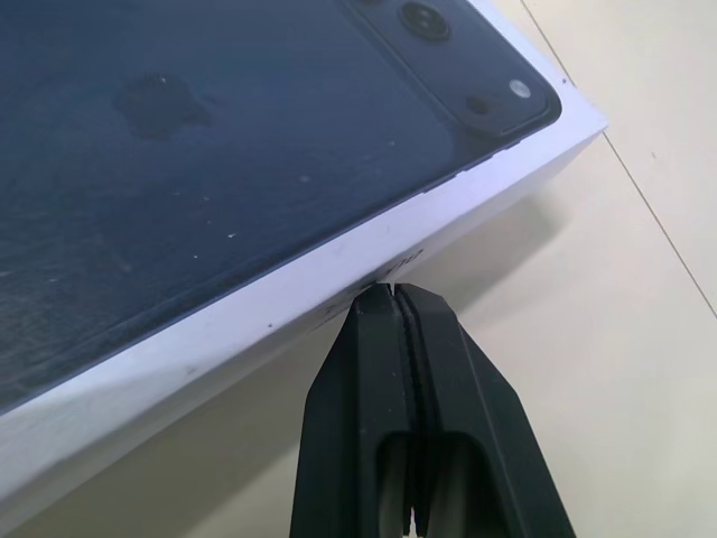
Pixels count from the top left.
> dist the surface at x=547, y=313 to the surface at x=573, y=116? Report lengths in cm. A rough figure will do. Digits only.
7
> Tell which is farther away: the surface at x=303, y=436 or the surface at x=573, y=116.
surface at x=573, y=116
> Tell me the distance from the viewpoint to the surface at x=547, y=313. Report lengths in cm. A rough figure will do. Digits only.
17
> Estimate, in the real 3D scene, the distance from the surface at x=303, y=436 to the surface at x=263, y=148. Report lengths in cm. A rough figure will do. Digits only.
6
> Could you work out the distance between the surface at x=141, y=223 and the surface at x=519, y=140? Report lengths in cm. A rough figure will do. Digits only.
9
> What's the distance to the surface at x=263, y=148 from the camera position? Report lengths in cm. A rough figure will do. Digits only.
9
> The surface at x=519, y=140 is how far from the camera? Report lengths in cm. A rough figure will do. Digits only.
11
